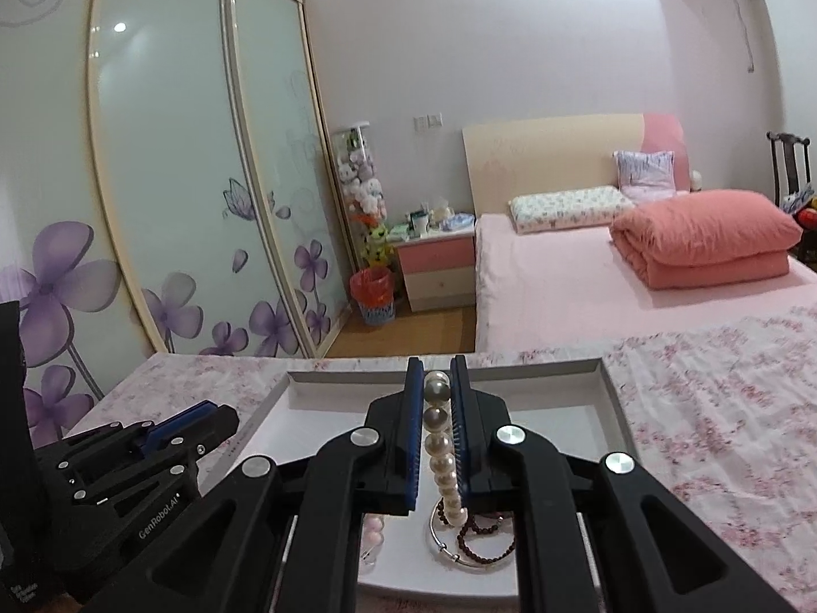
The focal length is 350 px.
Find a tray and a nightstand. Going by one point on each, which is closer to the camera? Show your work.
Tray: pixel (566, 401), depth ≈ 29.1 cm
Nightstand: pixel (438, 262), depth ≈ 201.0 cm
Comparison: 29.1 < 201.0
Closer to the camera: tray
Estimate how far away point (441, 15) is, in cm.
177.3
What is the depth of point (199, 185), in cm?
109.0
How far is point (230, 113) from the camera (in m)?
1.245
